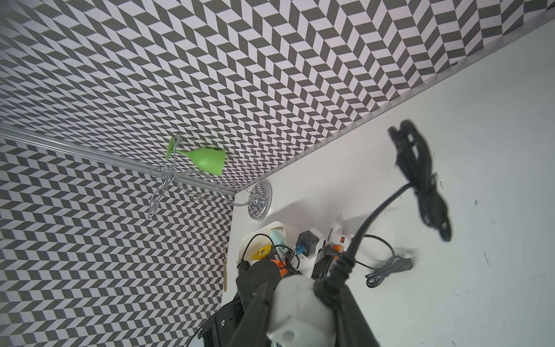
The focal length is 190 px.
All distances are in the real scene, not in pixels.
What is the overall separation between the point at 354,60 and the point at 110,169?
2.708 feet

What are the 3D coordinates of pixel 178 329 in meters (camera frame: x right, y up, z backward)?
(-0.393, -0.531, -0.728)

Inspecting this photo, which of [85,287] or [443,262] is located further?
[85,287]

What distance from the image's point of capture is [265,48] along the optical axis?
0.358m

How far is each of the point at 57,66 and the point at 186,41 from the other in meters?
0.274

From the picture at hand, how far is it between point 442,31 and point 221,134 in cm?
53.7

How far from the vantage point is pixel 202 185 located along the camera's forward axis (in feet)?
2.881

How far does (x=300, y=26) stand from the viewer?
0.328 meters

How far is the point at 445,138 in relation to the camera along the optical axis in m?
0.354

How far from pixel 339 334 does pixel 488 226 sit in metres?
0.355

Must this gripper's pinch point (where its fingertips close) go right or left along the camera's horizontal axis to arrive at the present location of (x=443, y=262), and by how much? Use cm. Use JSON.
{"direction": "right", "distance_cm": 25.0}

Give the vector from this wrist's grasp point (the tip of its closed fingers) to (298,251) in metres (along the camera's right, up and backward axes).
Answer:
(0.026, -0.087, -0.294)

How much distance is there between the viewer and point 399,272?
34.0 cm

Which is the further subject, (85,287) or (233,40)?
(85,287)

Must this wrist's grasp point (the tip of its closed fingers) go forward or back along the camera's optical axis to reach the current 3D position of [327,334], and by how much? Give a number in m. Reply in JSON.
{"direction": "back", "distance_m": 0.023}

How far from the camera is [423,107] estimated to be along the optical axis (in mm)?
399

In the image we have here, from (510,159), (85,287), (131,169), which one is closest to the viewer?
(510,159)

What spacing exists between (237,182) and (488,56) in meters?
0.807

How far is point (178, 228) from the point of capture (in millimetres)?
796

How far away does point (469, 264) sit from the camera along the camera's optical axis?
11.32 inches

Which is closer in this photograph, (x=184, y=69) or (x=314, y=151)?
(x=184, y=69)

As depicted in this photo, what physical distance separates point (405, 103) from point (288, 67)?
10.53 inches

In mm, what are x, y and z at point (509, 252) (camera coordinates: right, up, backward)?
(308, -95, -262)

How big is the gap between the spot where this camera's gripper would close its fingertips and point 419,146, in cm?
11.6

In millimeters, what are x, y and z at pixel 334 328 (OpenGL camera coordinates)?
(20, -54, -74)

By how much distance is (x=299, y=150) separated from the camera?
651 mm

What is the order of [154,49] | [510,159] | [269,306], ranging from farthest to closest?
[154,49] → [510,159] → [269,306]
